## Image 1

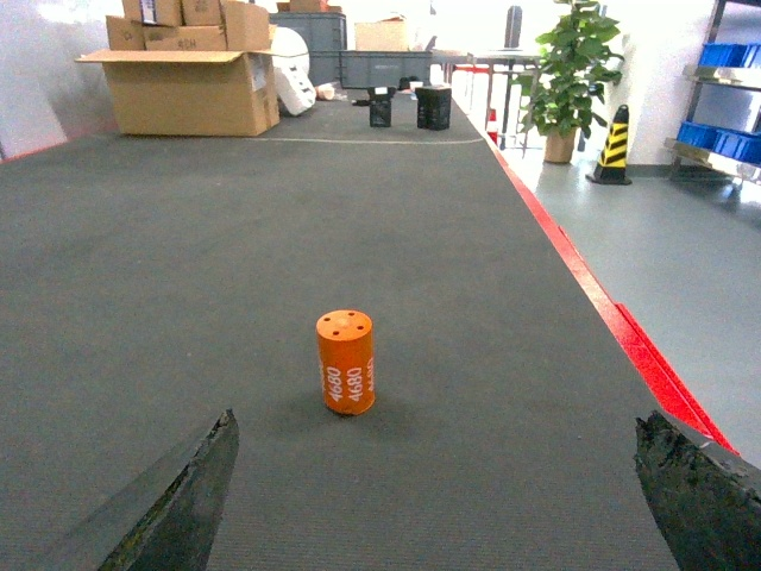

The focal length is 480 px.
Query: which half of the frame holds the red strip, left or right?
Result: Right
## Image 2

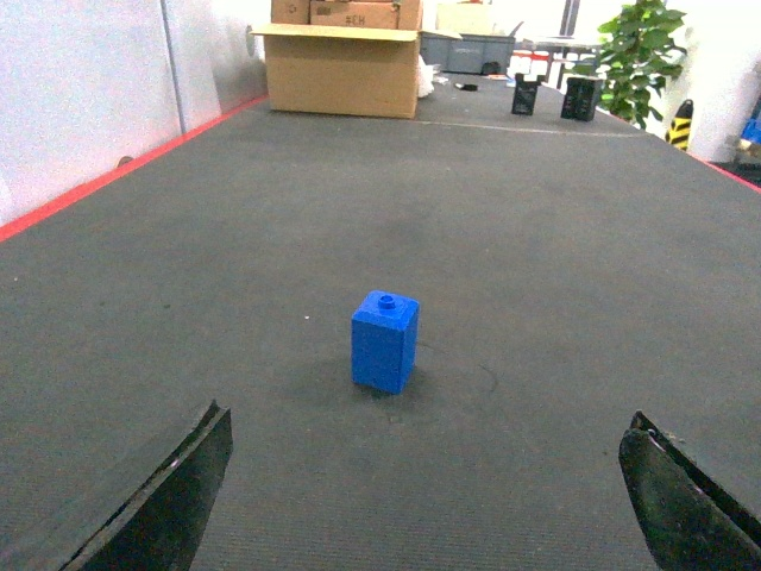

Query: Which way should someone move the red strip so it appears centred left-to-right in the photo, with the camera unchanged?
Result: Right
